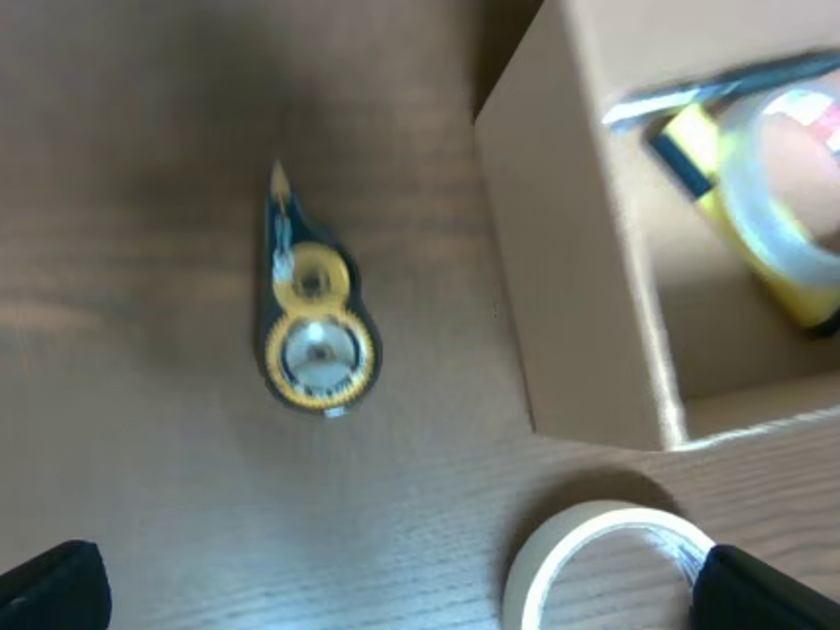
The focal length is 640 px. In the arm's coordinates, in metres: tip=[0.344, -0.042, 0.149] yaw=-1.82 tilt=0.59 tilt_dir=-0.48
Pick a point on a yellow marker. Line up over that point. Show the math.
Yellow marker: pixel (819, 307)
Going straight down, the gripper lands at: (332, 487)
Gap right in the picture: about 0.203 m
Gap up in the picture: about 0.075 m
Picture right, in the arm's axes = (cos(yaw), sin(yaw)) = (cos(-1.82), sin(-1.82)) = (-0.247, -0.969)
Picture up, in the arm's axes = (-sin(yaw), cos(yaw)) = (0.969, -0.247)
Move = gap right * picture right + gap up * picture up = 0.203 * (-0.247, -0.969) + 0.075 * (0.969, -0.247) = (0.023, -0.215) m
New position = tip + move = (0.344, -0.042) + (0.023, -0.215) = (0.367, -0.257) m
Distance to move = sqrt(0.023^2 + (-0.215)^2) = 0.216 m
Lined up before the move (within 0.02 m)? 0.216 >= 0.02, so no
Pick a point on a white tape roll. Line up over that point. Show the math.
White tape roll: pixel (597, 519)
Going straight down, the gripper lands at: (332, 487)
Gap right in the picture: about 0.098 m
Gap up in the picture: about -0.010 m
Picture right, in the arm's axes = (cos(yaw), sin(yaw)) = (cos(-1.82), sin(-1.82)) = (-0.247, -0.969)
Picture up, in the arm's axes = (-sin(yaw), cos(yaw)) = (0.969, -0.247)
Move = gap right * picture right + gap up * picture up = 0.098 * (-0.247, -0.969) + (-0.010) * (0.969, -0.247) = (-0.034, -0.092) m
New position = tip + move = (0.344, -0.042) + (-0.034, -0.092) = (0.310, -0.134) m
Distance to move = sqrt((-0.034)^2 + (-0.092)^2) = 0.098 m
Lined up before the move (within 0.02 m)? 0.098 >= 0.02, so no
